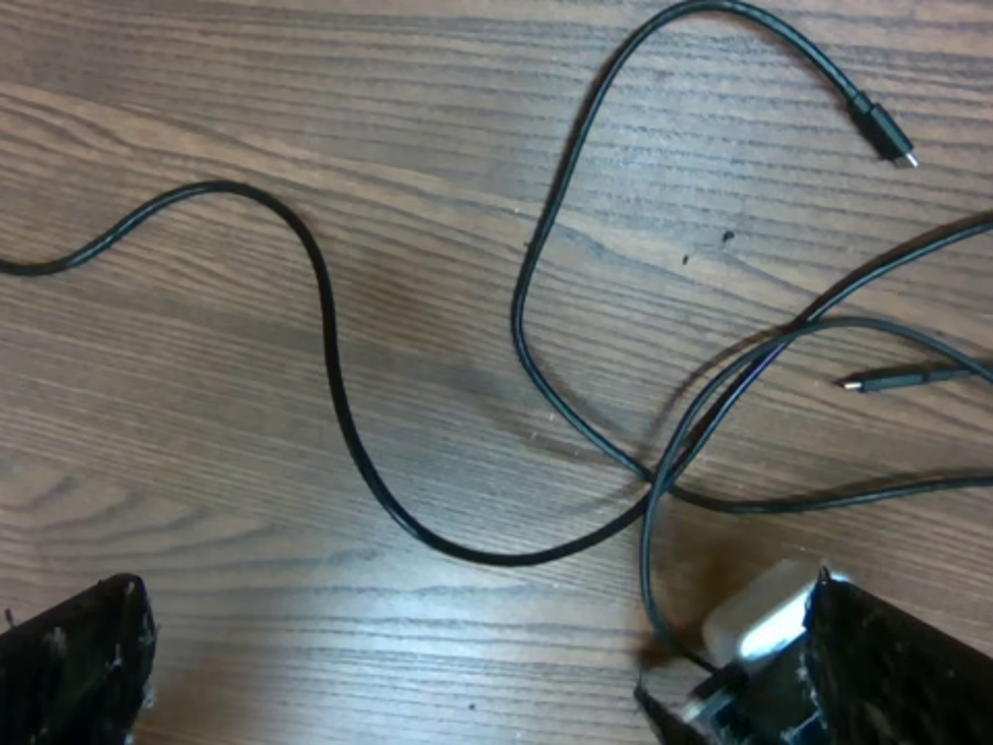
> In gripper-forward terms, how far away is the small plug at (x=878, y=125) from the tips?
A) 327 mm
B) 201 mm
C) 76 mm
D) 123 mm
B) 201 mm
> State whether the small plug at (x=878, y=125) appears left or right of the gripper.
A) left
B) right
B) right
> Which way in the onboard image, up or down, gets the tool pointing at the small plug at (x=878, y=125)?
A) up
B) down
A) up
